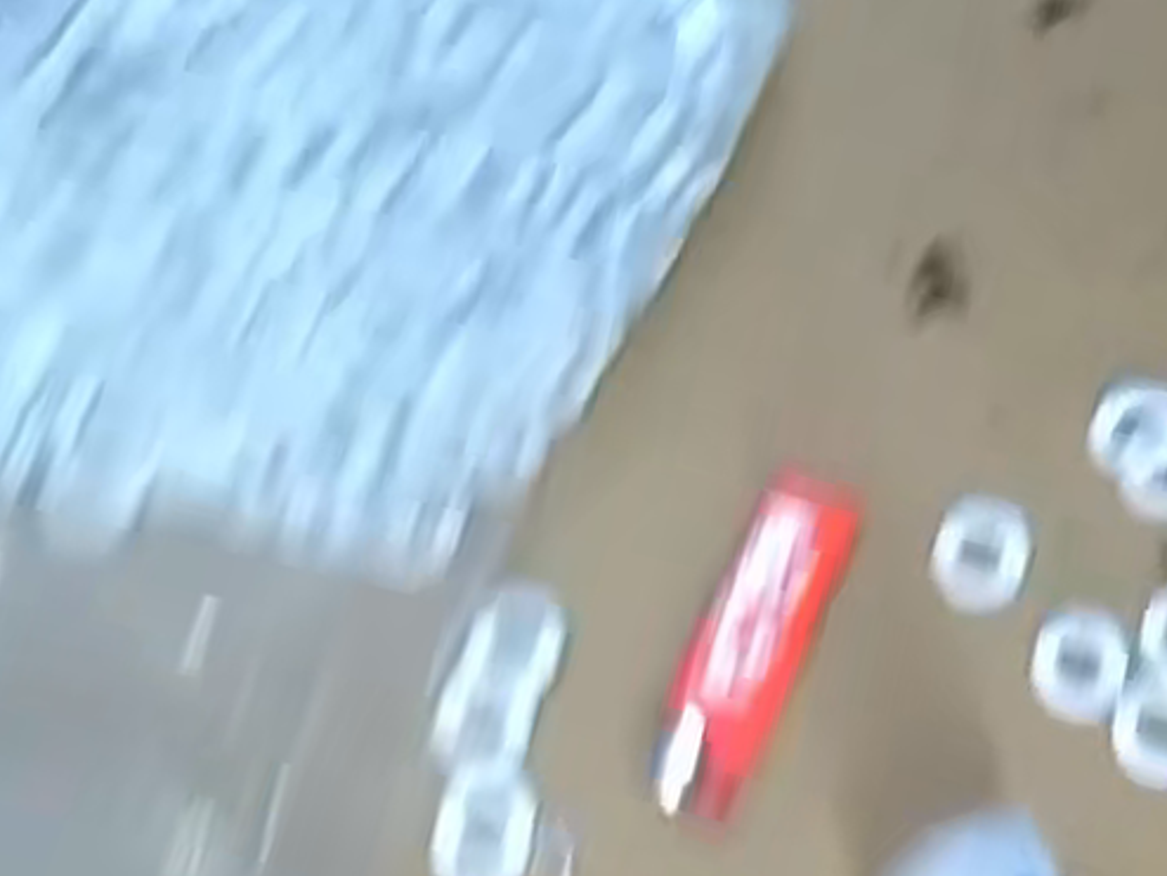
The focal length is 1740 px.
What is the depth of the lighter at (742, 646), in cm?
42.3
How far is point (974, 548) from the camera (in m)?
0.440
